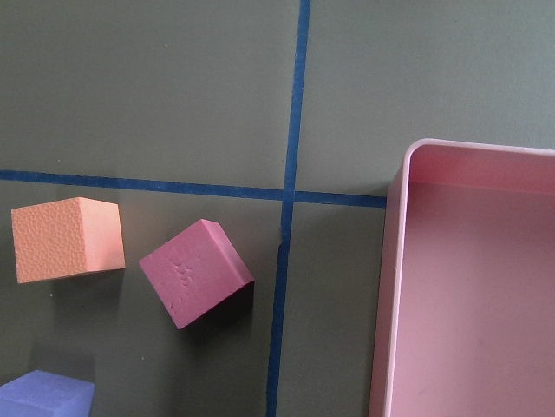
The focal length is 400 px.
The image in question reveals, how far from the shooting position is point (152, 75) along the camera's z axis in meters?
0.384

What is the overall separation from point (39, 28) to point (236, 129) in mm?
228

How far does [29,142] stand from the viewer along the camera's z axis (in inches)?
15.34

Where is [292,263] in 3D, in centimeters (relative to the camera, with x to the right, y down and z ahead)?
(1.3, 5.0, 35.8)

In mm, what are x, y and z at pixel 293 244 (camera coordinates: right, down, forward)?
(13, 33, 359)

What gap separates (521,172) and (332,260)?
0.161 m

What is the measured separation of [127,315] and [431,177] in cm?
29.6

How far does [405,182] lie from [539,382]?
22.4 cm

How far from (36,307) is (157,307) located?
0.117m

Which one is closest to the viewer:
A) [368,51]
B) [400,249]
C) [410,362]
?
[400,249]

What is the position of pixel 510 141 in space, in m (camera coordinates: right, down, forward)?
(0.203, -0.058, 0.350)

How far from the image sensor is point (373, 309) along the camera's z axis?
13.74 inches

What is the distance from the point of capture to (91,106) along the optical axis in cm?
38.7

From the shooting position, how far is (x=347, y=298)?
0.352 metres

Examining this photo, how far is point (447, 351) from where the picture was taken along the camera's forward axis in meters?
0.338

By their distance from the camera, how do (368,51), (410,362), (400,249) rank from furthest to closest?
(368,51), (410,362), (400,249)

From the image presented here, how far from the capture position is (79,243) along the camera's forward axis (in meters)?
0.314

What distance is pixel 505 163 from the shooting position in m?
0.277

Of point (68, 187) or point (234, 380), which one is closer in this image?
point (234, 380)

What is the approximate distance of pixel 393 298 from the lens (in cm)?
25.2

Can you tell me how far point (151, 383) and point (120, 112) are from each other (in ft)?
0.829

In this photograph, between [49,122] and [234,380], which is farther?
[49,122]

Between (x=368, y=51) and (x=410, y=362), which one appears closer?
(x=410, y=362)
